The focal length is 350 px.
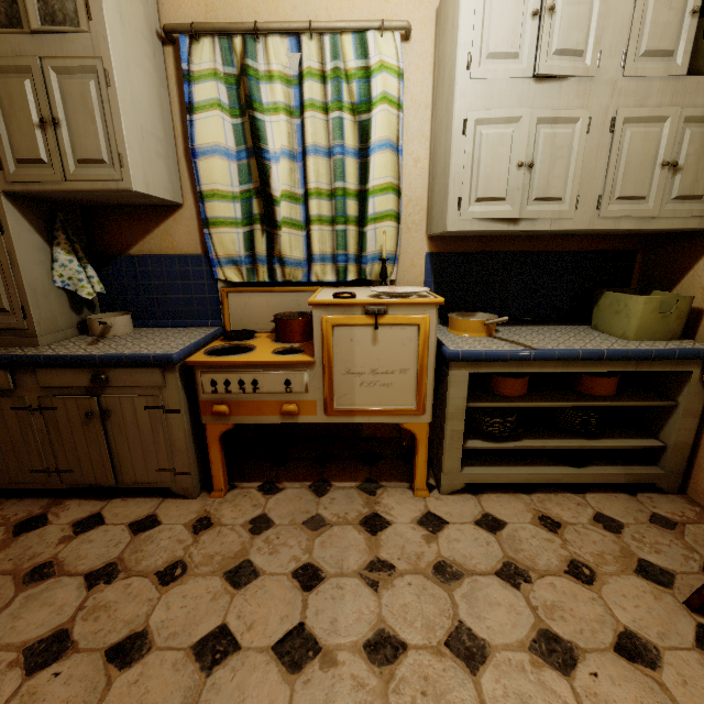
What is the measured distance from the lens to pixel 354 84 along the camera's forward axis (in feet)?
6.07

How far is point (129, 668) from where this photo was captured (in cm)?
112

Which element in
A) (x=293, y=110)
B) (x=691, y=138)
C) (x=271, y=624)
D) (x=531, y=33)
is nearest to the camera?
(x=271, y=624)

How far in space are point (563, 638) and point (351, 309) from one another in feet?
4.71

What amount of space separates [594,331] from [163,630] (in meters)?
2.45

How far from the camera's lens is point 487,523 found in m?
1.70

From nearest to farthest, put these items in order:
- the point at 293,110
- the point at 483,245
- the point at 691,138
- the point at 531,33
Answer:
the point at 531,33 < the point at 691,138 < the point at 293,110 < the point at 483,245

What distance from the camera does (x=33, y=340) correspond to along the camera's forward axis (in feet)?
5.88

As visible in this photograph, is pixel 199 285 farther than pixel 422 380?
Yes

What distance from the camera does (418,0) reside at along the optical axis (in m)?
1.82

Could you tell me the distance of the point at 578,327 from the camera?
2131 mm

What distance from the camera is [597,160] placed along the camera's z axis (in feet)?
5.21

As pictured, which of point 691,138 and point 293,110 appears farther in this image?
point 293,110

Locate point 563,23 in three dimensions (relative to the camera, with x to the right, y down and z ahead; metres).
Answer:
(0.86, -1.33, 1.42)

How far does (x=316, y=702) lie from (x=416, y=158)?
240 centimetres

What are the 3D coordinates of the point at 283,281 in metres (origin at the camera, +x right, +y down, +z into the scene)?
(-0.42, -0.43, 2.14)

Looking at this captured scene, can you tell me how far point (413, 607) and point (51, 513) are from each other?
1.83m

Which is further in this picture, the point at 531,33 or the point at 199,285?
the point at 199,285

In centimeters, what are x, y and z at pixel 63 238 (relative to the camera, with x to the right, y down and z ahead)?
(-156, -61, 190)

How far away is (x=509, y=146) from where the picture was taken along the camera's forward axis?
1548 mm

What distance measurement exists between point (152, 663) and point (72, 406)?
1.19 metres

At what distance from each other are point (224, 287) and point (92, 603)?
1.61 metres

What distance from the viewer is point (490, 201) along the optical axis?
1.63 metres
